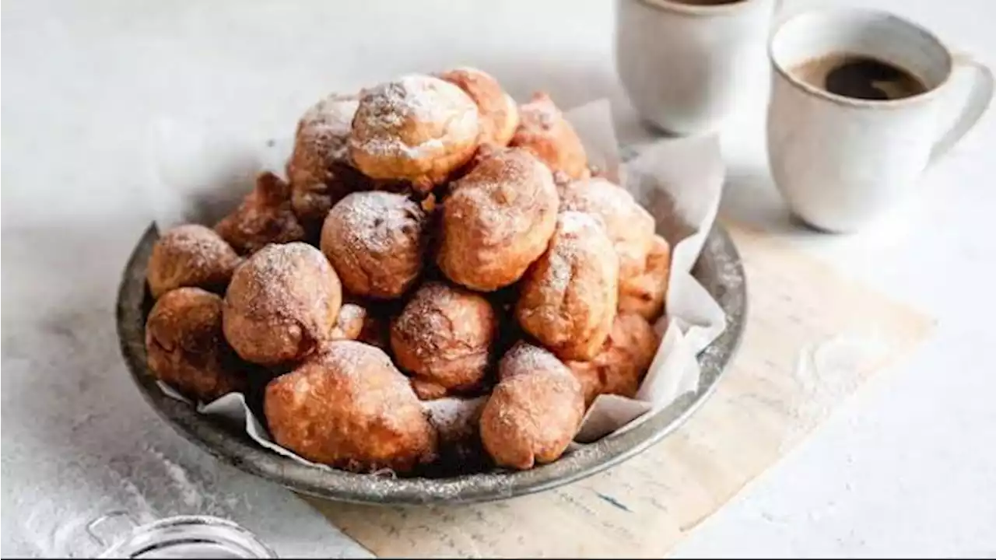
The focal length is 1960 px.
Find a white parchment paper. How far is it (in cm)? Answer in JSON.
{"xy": [646, 173], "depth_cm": 92.4}
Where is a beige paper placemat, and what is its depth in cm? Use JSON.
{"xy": [703, 453], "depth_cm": 81.9}
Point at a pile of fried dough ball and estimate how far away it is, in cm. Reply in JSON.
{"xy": [416, 283], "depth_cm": 80.8}
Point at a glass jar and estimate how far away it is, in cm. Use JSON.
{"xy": [177, 539], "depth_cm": 72.8}
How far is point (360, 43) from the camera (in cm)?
112.5
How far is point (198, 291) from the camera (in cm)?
81.9
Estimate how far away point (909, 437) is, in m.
0.831
